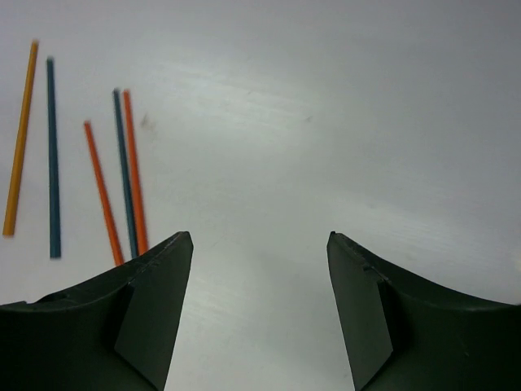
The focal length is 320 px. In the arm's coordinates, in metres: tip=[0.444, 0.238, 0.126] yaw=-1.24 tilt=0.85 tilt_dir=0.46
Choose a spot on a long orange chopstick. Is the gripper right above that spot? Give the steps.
Long orange chopstick: pixel (109, 220)
Where the gripper would land: (281, 217)
Gap right in the image ≈ -0.157 m
Gap up in the image ≈ -0.003 m
Image right, in the arm's axes = (cos(yaw), sin(yaw)) = (cos(-1.24), sin(-1.24)) = (0.325, -0.946)
Image up, in the arm's axes = (-sin(yaw), cos(yaw)) = (0.946, 0.325)
Move = gap right × image right + gap up × image up = -0.157 × (0.325, -0.946) + (-0.003) × (0.946, 0.325) = (-0.054, 0.148) m
New position = tip + move = (0.444, 0.238) + (-0.054, 0.148) = (0.390, 0.386) m
Distance to move = √((-0.054)² + 0.148²) = 0.158 m
Lined up (within 0.02 m)? 0.158 ≥ 0.02, so no
